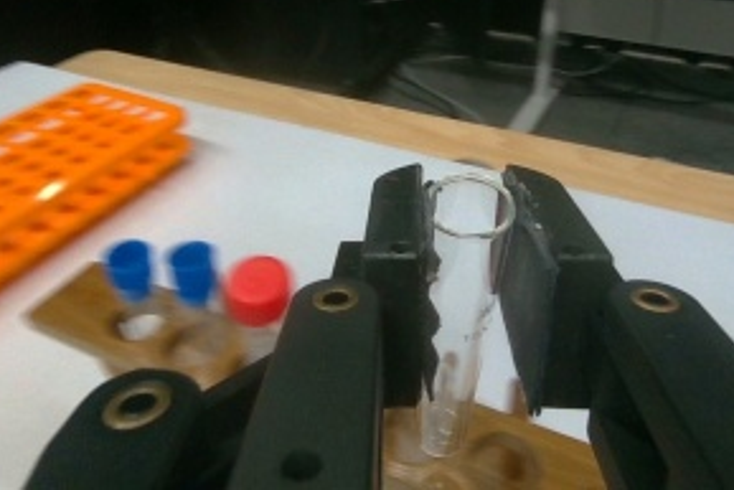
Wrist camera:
Input: How long is the blue cap at pixel <194, 255> physically in cm? Round it. Digits only.
Output: 2
